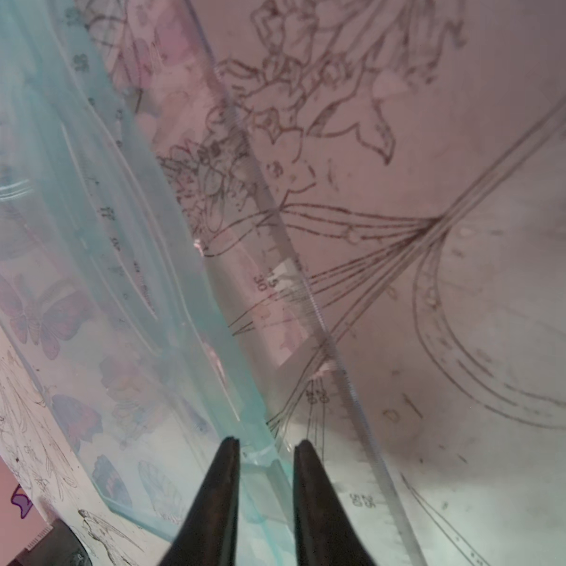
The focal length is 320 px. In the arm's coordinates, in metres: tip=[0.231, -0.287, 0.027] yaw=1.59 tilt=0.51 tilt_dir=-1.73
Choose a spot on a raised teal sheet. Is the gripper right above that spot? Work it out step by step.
Raised teal sheet: at (36, 253)
Spot straight below the gripper: (295, 413)
Gap right in the image ≈ -0.148 m
Gap up in the image ≈ 0.032 m
Image right, in the arm's axes = (cos(yaw), sin(yaw)) = (cos(1.59), sin(1.59)) = (-0.019, 1.000)
Image up, in the arm's axes = (-sin(yaw), cos(yaw)) = (-1.000, -0.019)
Move = gap right × image right + gap up × image up = -0.148 × (-0.019, 1.000) + 0.032 × (-1.000, -0.019) = (-0.029, -0.149) m
New position = tip + move = (0.231, -0.287) + (-0.029, -0.149) = (0.202, -0.436) m
Distance to move = √((-0.029)² + (-0.149)²) = 0.152 m
Lined up (within 0.02 m)? 0.152 ≥ 0.02, so no
